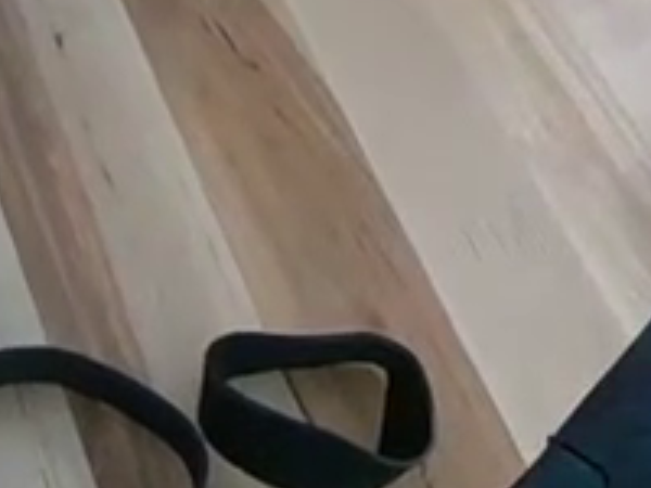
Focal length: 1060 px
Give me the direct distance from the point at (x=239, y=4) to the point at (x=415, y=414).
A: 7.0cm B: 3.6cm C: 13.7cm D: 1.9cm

C

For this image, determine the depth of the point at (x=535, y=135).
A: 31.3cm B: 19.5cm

A

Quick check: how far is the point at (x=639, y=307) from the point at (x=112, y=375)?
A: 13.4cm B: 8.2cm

A

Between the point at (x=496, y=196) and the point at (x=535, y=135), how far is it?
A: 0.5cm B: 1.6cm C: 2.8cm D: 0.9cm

C

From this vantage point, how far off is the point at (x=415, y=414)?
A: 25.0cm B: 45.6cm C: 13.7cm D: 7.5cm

A

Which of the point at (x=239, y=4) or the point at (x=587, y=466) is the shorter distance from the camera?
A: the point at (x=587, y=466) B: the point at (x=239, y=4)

A

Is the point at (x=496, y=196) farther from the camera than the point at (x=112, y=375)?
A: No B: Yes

B

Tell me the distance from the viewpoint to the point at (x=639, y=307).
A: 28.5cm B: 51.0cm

A

